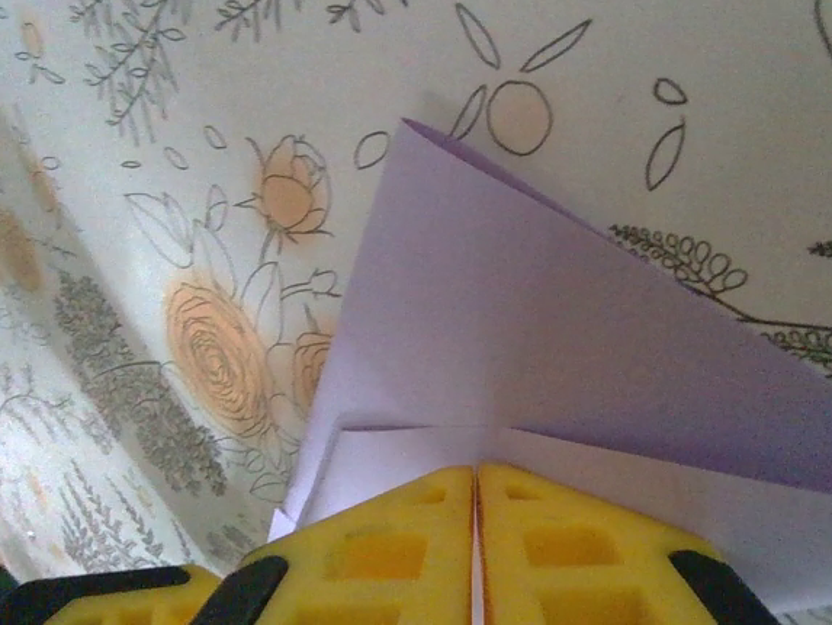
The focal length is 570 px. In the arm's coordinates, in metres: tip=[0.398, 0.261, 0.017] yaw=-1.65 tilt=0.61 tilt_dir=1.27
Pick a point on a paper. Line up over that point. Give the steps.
Paper: pixel (581, 349)
Going straight down, the gripper lands at: (484, 483)
Error right in the picture ~ 0.018 m
Error up in the picture ~ 0.030 m
Picture right, in the arm's axes = (cos(yaw), sin(yaw)) = (cos(-1.65), sin(-1.65)) = (-0.079, -0.997)
Picture up, in the arm's axes = (-sin(yaw), cos(yaw)) = (0.997, -0.079)
Move = error right * picture right + error up * picture up = 0.018 * (-0.079, -0.997) + 0.030 * (0.997, -0.079) = (0.028, -0.020) m
Target = tip + move = (0.398, 0.261) + (0.028, -0.020) = (0.426, 0.241) m
Length of the move = sqrt(0.028**2 + (-0.020)**2) = 0.034 m
Lined up to begin with (within 0.02 m)? 0.034 >= 0.02, so no
